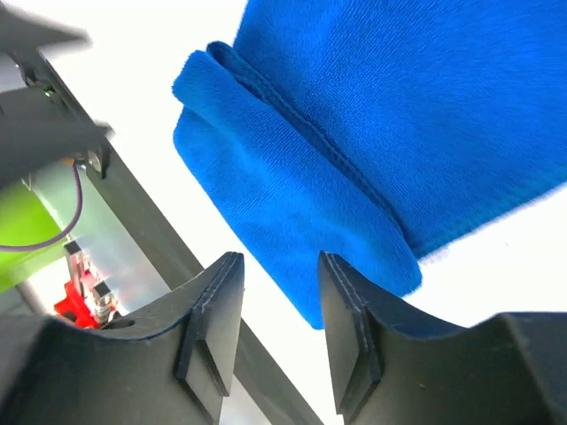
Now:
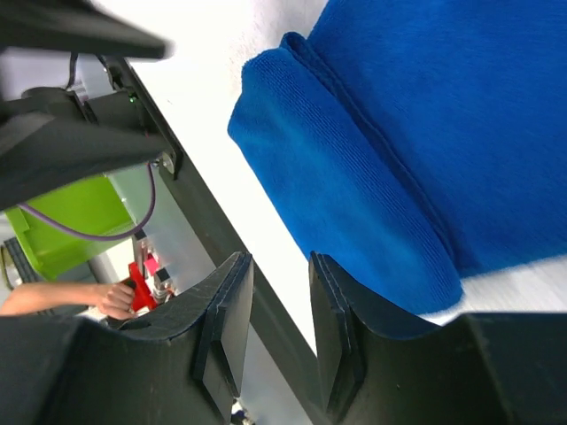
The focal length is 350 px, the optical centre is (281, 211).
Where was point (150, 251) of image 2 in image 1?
[87, 267]
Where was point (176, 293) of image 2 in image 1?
[119, 307]
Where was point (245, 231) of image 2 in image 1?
[181, 223]
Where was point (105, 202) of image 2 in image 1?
[33, 218]
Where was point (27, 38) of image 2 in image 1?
out of view
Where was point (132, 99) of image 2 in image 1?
[48, 93]
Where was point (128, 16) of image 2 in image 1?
out of view
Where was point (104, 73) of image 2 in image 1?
[15, 69]
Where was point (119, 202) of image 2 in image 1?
[49, 217]
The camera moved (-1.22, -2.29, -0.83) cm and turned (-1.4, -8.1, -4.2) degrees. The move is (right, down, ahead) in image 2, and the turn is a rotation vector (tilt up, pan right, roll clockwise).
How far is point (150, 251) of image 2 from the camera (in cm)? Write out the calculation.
Same point in image 1: (87, 267)
Lens distortion: small
Without the rotation = (87, 267) rotated by (1.4, 8.1, 4.2) degrees = (145, 243)
Parallax in y = 243 - 251 = -8 px, too small to triangulate
Estimated depth ≈ 92.8 cm
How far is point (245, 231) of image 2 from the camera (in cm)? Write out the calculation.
Same point in image 1: (181, 223)
Lens distortion: small
Without the rotation = (181, 223) rotated by (1.4, 8.1, 4.2) degrees = (232, 209)
Parallax in y = 209 - 231 = -22 px
Pixels from centre = 209 - 211 = -2 px
Depth = (focal length × move down - pixels from centre × move ahead) / parallax = (350 × (-2.29) - (-2) × (-0.83)) / (-22) = (-801.5 - 1.66) / (-22) = -803.16 / (-22) = 36.5 cm
